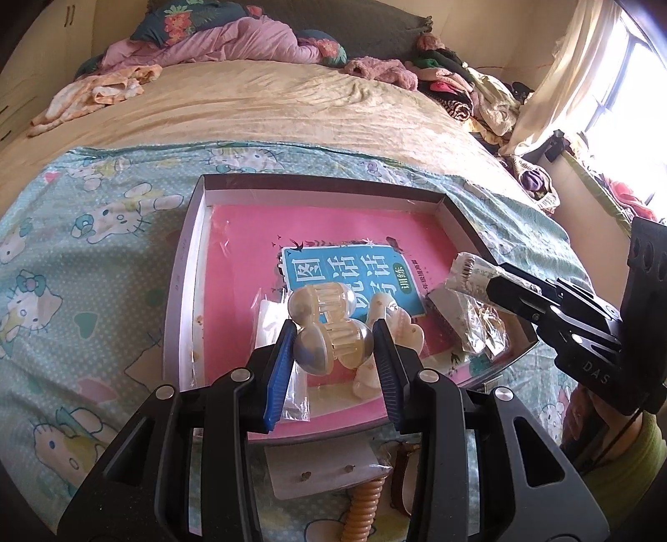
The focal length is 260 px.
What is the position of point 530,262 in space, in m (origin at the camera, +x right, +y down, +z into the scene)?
(0.336, -0.007, 0.341)

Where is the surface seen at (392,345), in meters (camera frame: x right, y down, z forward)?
(0.023, 0.031, 0.095)

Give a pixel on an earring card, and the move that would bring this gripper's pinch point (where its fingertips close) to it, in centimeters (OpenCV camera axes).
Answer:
[321, 471], offset (-0.6, 8.2, -1.9)

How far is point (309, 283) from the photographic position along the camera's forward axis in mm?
210

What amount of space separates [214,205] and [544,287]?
0.304m

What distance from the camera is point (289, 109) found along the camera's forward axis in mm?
477

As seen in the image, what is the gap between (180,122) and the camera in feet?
1.163

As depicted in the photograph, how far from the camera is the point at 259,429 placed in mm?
63

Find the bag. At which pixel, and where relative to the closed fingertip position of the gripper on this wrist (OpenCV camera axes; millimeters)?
(475, 292), offset (95, -17, 20)

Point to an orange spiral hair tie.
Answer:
(363, 509)

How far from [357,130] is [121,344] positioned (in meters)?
0.531

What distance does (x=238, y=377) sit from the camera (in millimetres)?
75

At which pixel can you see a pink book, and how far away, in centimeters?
(334,234), 25.8 centimeters

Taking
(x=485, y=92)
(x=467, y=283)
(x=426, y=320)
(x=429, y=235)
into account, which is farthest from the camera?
(x=485, y=92)

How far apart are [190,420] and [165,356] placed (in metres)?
0.068

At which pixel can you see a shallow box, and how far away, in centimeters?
(184, 267), 16.5 centimeters

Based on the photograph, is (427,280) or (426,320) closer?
(426,320)

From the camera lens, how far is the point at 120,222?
0.619ft

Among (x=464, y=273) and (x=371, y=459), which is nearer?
(x=371, y=459)

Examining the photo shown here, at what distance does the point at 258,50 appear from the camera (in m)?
0.888

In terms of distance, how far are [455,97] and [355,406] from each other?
173.9cm

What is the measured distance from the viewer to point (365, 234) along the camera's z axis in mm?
269
